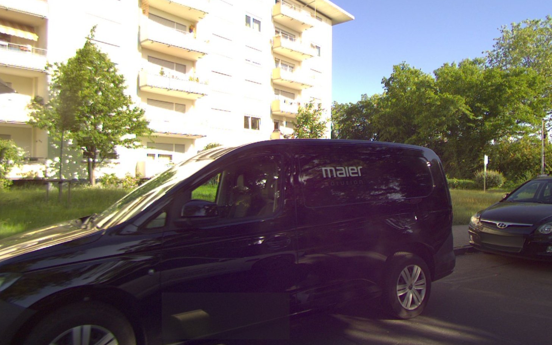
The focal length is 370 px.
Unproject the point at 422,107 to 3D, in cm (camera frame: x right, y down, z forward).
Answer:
(1470, -626, 3621)

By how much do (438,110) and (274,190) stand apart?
1239 inches

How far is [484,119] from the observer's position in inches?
1146

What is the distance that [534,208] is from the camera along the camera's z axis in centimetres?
579

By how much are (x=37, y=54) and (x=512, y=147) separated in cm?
3457

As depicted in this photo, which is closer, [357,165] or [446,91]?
[357,165]

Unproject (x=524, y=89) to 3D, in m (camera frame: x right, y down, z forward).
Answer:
(19.72, -6.34, 28.15)

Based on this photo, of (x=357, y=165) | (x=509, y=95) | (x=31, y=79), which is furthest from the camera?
(x=509, y=95)

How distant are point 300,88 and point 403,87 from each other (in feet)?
43.2

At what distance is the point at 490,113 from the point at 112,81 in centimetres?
2868

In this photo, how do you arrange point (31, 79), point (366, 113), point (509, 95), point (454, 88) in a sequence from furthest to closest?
point (366, 113)
point (454, 88)
point (509, 95)
point (31, 79)

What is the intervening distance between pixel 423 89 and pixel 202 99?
18677 mm

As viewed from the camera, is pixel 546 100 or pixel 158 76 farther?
pixel 546 100

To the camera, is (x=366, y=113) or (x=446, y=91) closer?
(x=446, y=91)

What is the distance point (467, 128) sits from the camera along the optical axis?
1242 inches

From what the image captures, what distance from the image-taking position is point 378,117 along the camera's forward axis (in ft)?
141

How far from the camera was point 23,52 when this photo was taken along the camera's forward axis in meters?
19.9

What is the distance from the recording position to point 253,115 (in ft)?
113

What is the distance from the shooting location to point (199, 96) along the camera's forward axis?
27.7m

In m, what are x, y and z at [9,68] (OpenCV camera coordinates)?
(-14.41, -5.42, 20.98)

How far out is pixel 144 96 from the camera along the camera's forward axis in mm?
24999

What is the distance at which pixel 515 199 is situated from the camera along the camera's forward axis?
20.8 feet

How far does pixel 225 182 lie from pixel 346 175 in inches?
63.9
